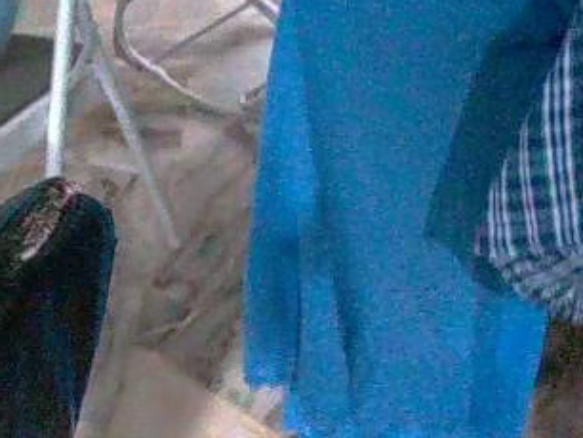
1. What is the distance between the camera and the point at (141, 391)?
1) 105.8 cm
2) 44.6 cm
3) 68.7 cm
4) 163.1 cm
1
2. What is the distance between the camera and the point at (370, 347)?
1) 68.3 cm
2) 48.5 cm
1
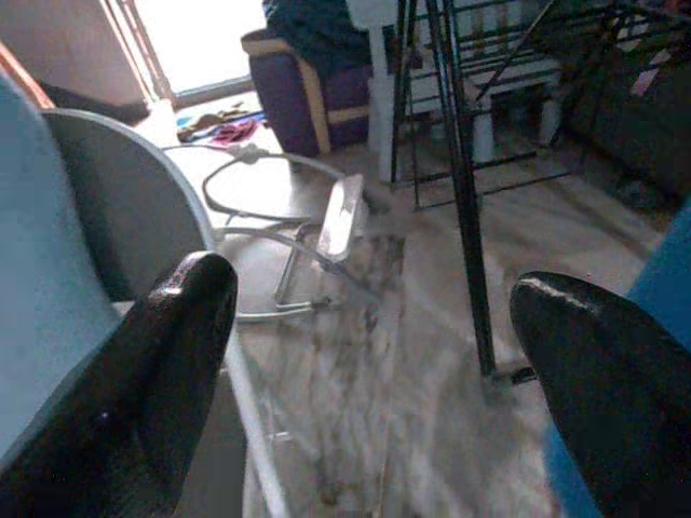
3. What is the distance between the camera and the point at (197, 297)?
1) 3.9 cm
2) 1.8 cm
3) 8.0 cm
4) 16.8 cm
3
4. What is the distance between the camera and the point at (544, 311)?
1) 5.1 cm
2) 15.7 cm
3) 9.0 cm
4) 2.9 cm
3
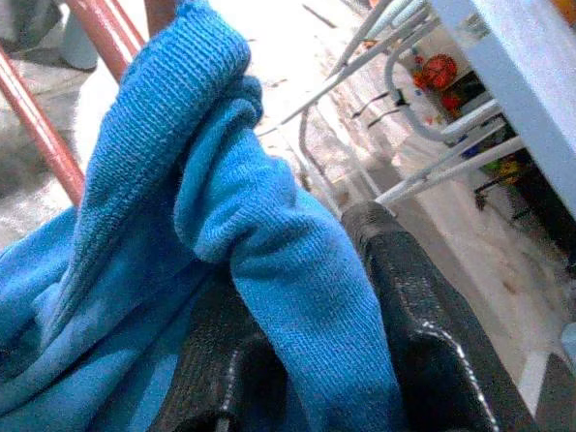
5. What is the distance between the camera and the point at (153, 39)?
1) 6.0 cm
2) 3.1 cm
1
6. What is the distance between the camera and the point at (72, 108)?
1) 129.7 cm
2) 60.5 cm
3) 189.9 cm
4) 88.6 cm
4
